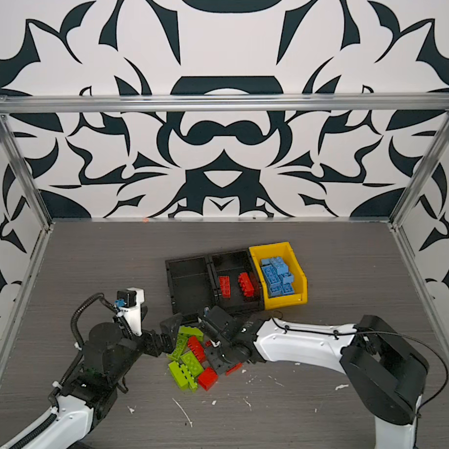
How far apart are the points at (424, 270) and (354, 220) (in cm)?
26.9
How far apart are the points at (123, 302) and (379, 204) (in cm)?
95.5
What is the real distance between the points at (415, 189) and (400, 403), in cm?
90.2
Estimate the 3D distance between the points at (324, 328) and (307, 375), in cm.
37.9
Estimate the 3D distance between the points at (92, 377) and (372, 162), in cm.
98.9
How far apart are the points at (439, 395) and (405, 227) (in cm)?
90.6
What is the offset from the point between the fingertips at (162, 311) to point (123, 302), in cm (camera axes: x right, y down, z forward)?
-6.0, -3.5, -12.1
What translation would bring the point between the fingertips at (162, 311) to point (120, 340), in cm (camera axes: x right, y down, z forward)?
-5.1, 2.2, -19.3
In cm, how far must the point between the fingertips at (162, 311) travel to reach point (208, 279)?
20.9
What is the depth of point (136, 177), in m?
1.149
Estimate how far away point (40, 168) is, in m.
1.127
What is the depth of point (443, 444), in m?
0.814
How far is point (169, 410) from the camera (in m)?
0.854
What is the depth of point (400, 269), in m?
1.142
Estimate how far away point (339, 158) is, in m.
1.121
